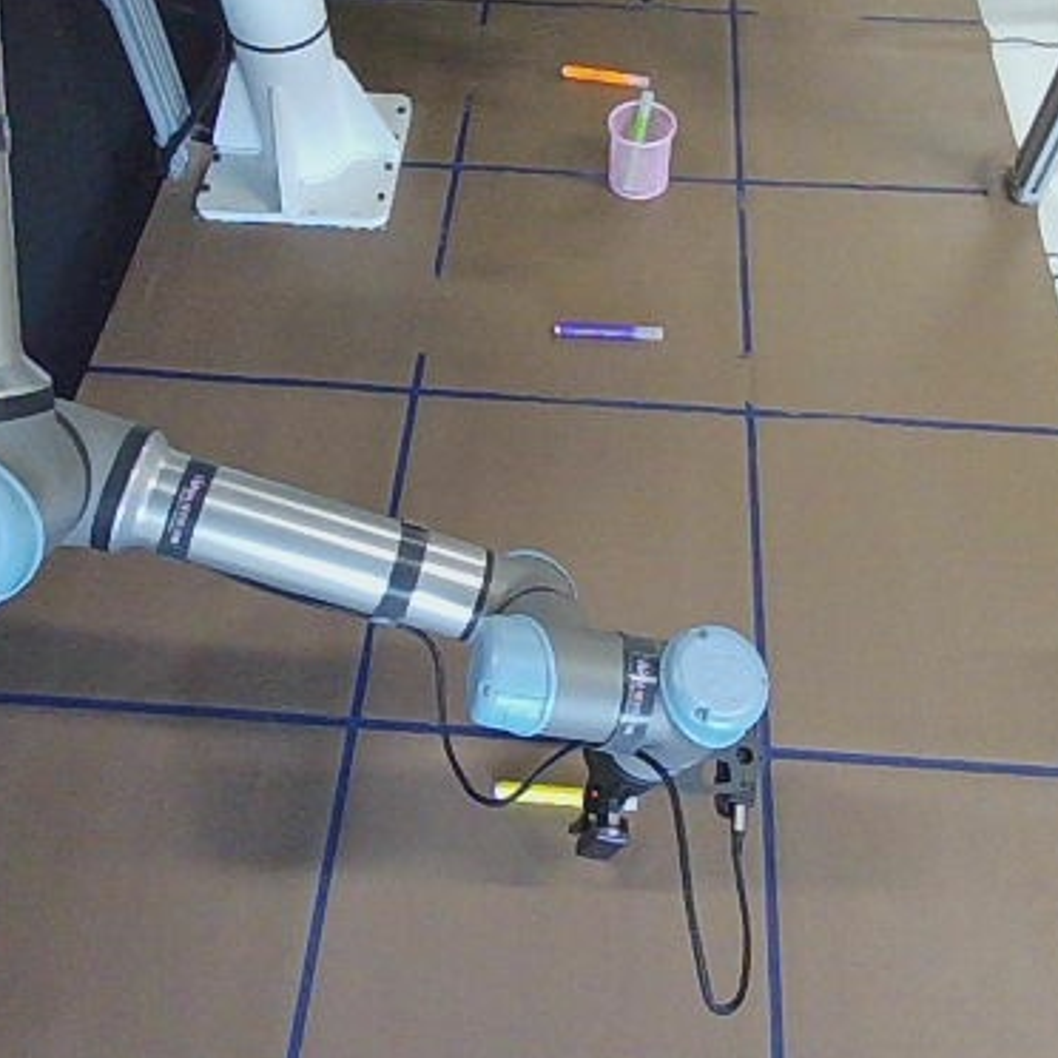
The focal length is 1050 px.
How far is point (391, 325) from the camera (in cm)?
131.0
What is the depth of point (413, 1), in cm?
170.6
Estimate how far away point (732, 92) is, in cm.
157.7
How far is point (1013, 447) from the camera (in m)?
1.208
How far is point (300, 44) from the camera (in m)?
1.275
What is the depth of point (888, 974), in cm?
89.6
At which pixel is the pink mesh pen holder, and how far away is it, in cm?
(638, 152), 141.1 cm
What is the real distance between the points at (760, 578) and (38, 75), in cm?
104.4
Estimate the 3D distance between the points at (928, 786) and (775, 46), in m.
1.140
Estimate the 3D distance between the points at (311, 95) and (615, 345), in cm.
50.6
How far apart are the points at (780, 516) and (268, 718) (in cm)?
57.4
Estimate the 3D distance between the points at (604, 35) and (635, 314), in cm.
57.9
